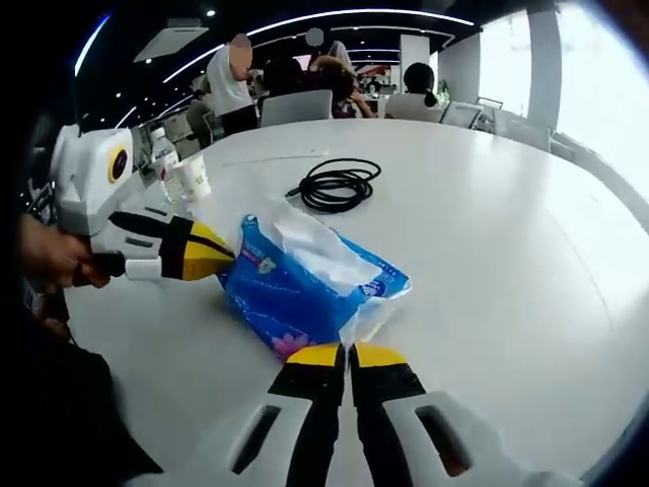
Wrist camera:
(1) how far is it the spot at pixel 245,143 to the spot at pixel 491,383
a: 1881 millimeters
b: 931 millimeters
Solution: b
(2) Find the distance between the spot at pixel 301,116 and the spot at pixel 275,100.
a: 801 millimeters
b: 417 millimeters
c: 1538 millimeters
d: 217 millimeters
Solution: d
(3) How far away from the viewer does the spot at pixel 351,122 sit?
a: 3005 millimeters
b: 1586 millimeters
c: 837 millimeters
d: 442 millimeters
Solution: c
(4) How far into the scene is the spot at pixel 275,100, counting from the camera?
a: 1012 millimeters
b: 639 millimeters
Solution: a
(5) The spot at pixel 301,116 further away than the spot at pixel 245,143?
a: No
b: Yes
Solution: b
